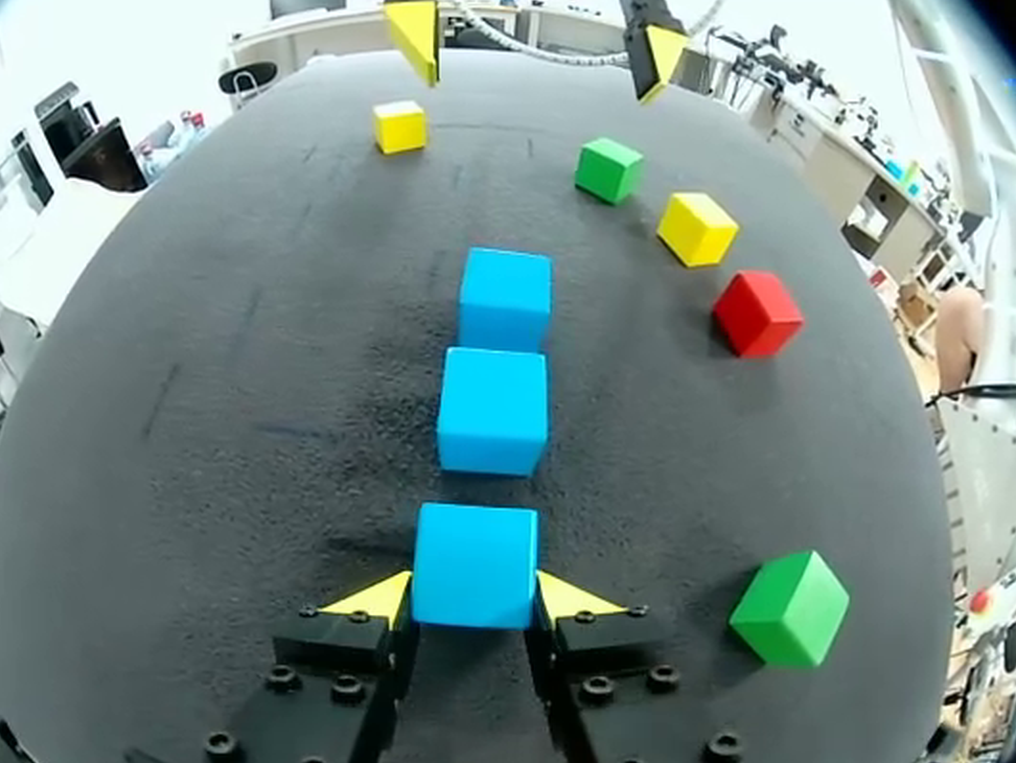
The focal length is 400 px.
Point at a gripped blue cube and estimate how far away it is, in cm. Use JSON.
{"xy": [476, 551], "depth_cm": 9.4}
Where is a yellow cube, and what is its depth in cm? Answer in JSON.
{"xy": [696, 229], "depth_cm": 17.0}
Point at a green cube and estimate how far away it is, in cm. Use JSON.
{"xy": [608, 171], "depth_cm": 19.4}
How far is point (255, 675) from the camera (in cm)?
10.3
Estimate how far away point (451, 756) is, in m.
0.096
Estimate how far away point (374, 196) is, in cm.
20.8
